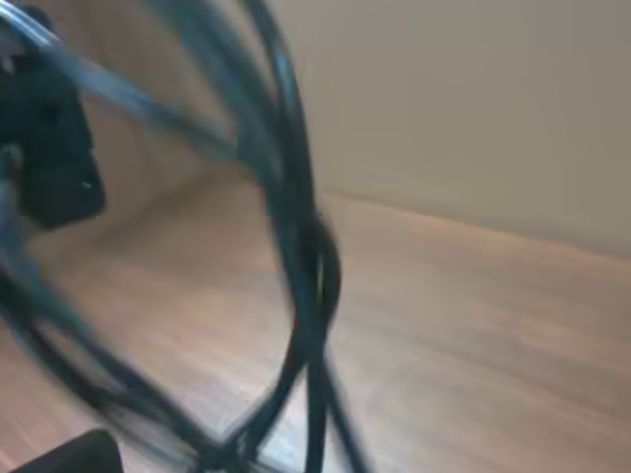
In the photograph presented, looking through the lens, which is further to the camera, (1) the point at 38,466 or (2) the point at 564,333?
(2) the point at 564,333

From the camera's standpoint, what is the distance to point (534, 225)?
2.441 feet

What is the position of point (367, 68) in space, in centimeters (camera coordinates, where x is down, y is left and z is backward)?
(-23.0, -7.4, -78.9)

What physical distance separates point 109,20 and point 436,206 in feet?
2.027

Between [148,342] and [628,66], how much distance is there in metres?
0.656

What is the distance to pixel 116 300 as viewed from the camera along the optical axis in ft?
2.888

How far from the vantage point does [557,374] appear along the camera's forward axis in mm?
549

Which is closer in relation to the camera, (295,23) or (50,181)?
(50,181)

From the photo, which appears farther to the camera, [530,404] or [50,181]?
[530,404]

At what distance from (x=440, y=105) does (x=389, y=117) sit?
9.3 cm

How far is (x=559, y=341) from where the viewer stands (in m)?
0.583

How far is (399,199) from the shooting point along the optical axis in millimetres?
894

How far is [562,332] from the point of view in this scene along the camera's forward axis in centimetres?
59.3

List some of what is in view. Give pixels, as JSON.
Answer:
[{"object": "strands", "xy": [291, 215]}]

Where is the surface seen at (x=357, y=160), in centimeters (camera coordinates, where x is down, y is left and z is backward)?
(-11.9, -6.9, -90.8)

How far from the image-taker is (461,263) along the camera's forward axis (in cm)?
73.8

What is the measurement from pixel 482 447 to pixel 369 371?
0.159 m

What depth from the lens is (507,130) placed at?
27.23 inches
